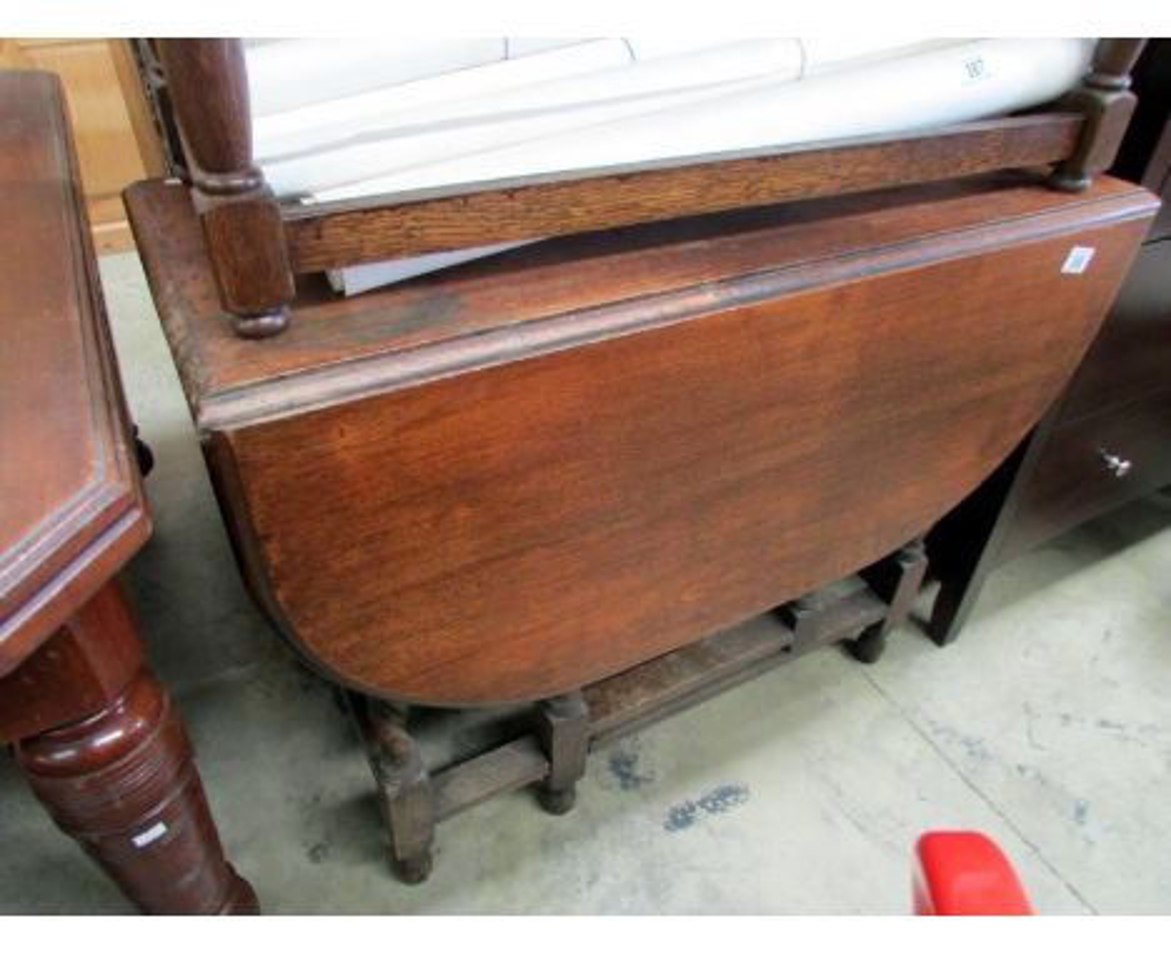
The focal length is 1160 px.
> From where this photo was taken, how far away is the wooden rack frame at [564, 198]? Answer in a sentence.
The camera is 1087 mm from the wooden rack frame at [564, 198].
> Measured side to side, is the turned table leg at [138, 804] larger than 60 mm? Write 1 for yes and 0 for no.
1
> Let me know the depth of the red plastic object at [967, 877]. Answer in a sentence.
I'd estimate 738 mm.
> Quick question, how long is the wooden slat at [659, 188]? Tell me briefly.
close to 767 mm
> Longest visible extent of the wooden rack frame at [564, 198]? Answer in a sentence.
That's around 847 mm.
